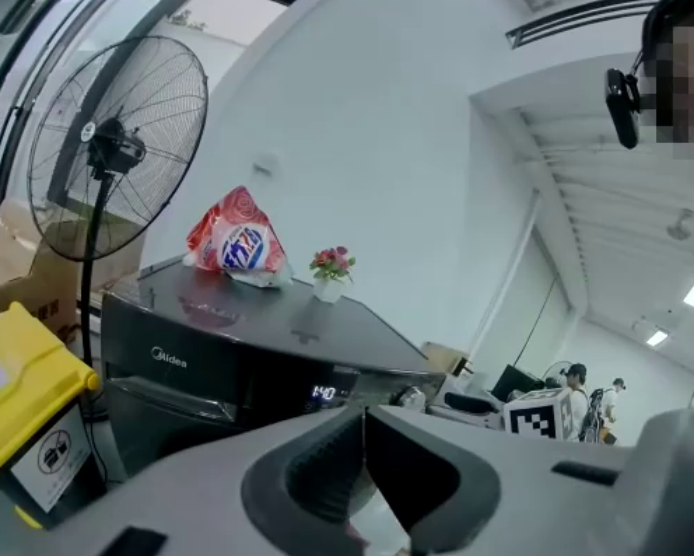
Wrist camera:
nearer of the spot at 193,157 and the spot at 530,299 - the spot at 193,157
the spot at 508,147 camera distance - 1.34 metres
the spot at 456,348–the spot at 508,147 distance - 1.75 metres
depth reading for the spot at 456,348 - 1.62 metres
